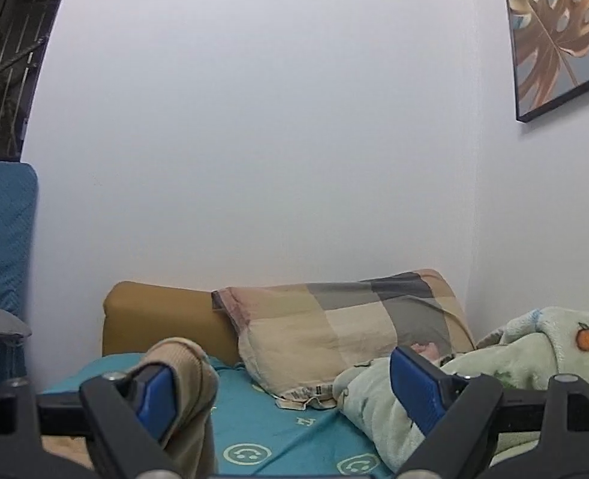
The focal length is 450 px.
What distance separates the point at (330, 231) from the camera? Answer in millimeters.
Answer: 1371
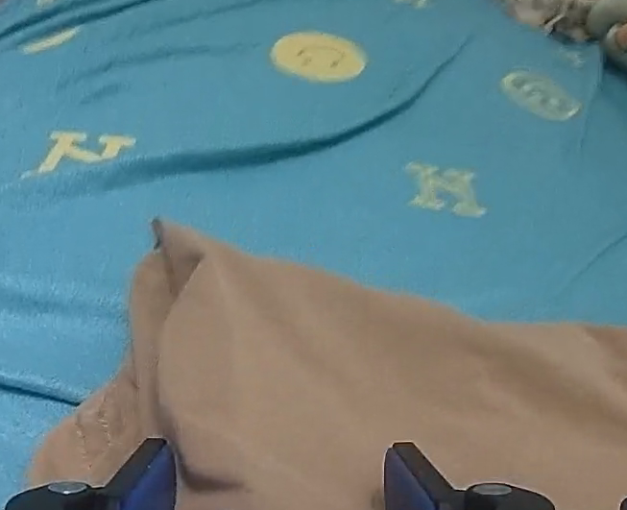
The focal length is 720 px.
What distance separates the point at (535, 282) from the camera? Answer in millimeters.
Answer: 332
